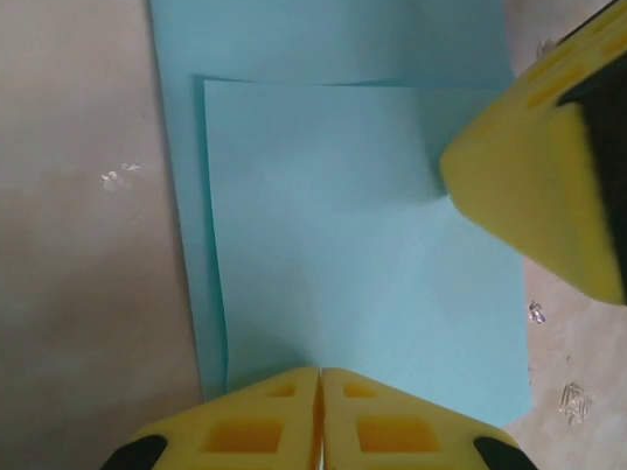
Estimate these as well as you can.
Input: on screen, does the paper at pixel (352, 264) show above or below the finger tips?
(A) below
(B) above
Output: (B) above
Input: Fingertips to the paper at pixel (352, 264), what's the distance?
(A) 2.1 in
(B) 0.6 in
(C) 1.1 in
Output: (C) 1.1 in
